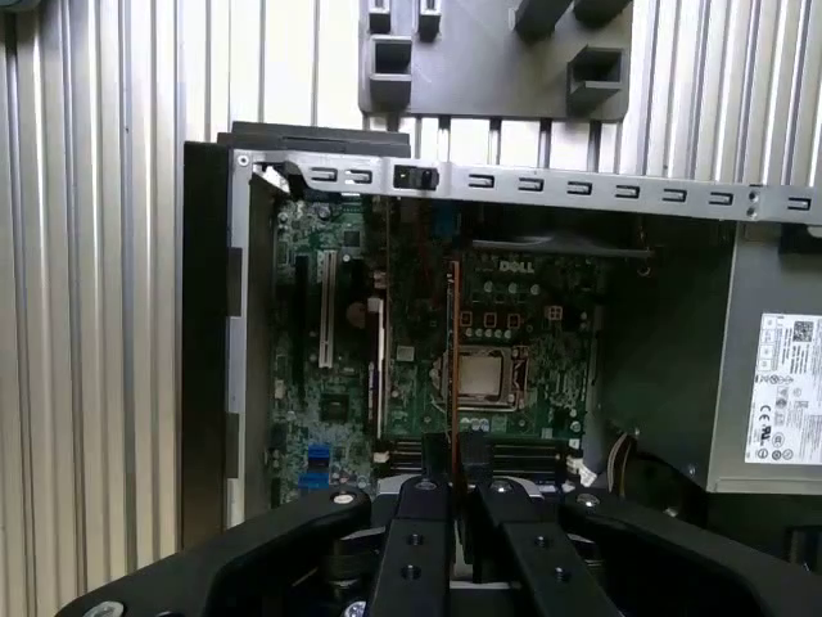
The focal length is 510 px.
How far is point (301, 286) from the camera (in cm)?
37.8
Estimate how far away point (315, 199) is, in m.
0.373
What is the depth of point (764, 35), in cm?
39.1
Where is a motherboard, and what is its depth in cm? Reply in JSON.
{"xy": [415, 330], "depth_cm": 38.9}
